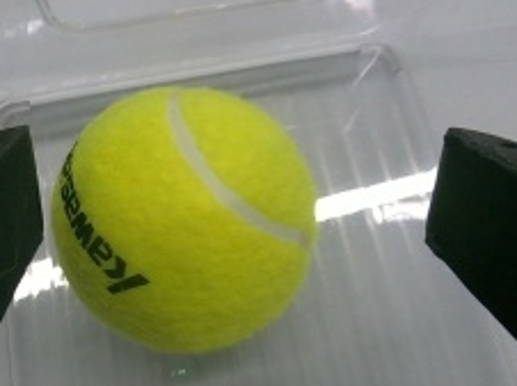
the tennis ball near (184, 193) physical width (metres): 0.06
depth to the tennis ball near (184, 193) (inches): 4
